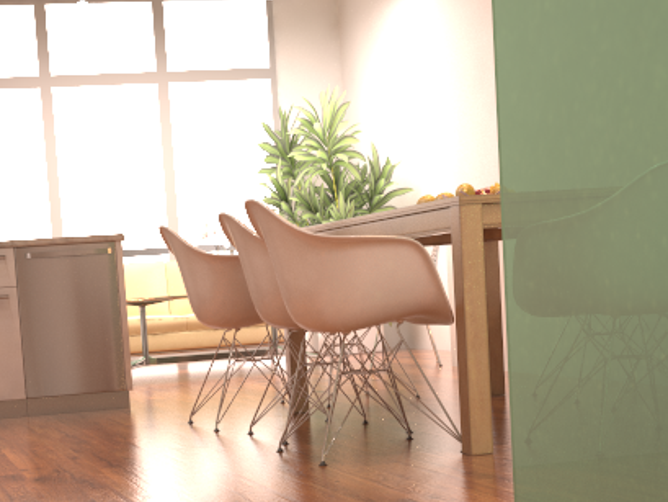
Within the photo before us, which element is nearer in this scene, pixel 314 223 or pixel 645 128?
pixel 645 128

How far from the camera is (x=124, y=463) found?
4906 millimetres

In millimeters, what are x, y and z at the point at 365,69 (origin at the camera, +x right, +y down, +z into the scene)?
(247, -1512, 12658)

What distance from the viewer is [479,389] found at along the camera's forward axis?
459 centimetres

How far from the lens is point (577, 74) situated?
196 centimetres

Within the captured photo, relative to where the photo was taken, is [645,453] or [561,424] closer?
[645,453]

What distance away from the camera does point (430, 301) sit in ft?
15.4

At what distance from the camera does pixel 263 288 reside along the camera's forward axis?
537cm

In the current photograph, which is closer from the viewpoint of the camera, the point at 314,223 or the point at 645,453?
the point at 645,453

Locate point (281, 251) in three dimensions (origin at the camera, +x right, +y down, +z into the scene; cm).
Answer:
(-17, 0, 470)

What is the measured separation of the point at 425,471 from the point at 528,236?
88.6 inches

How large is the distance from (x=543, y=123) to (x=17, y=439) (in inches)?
174

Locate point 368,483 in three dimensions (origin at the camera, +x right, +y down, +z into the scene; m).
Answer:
(0.10, 0.66, 4.08)

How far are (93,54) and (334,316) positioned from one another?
27.6ft

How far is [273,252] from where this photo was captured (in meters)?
4.77

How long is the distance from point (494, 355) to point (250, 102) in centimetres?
663

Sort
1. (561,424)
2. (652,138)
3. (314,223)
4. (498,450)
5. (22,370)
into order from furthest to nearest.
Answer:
1. (314,223)
2. (22,370)
3. (498,450)
4. (561,424)
5. (652,138)

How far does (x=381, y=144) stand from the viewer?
1235 cm

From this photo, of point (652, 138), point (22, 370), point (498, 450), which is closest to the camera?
point (652, 138)

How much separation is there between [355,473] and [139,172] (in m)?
8.63

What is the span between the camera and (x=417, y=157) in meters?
11.6

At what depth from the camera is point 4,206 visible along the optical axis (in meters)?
12.3

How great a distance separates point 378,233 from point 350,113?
7.80 m
